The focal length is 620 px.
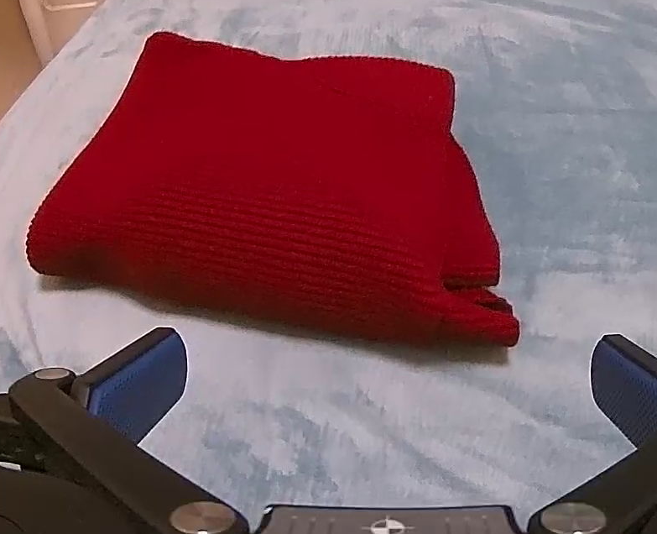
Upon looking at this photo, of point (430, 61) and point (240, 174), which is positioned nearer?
point (240, 174)

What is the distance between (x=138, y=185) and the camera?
1.337ft

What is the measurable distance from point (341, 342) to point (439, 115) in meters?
0.20

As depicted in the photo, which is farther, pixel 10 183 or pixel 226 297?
pixel 10 183

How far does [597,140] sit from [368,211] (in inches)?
10.60

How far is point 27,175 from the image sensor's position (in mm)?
540

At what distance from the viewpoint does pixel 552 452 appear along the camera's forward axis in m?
0.34

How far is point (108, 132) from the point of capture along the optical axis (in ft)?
1.54

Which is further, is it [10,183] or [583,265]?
[10,183]

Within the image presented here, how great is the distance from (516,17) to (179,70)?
1.359 ft

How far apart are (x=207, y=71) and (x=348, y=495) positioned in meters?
0.34

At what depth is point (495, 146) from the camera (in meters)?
0.53

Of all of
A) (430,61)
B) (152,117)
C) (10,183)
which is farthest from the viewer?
(430,61)

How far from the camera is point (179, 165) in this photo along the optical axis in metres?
0.41

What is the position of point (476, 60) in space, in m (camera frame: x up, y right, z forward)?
(0.215, 0.153, 0.616)

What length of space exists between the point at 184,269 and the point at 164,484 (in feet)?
1.09

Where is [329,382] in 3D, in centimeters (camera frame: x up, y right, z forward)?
(-7.1, 0.0, 38.2)

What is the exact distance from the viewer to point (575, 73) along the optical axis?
590 millimetres

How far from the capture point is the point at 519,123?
0.54 meters

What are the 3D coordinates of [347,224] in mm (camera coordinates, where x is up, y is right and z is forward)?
(25, 11, 371)

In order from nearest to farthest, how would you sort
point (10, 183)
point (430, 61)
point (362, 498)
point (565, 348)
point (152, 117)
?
point (362, 498) → point (565, 348) → point (152, 117) → point (10, 183) → point (430, 61)

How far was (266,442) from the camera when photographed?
1.170 ft

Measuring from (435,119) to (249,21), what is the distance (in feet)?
1.14
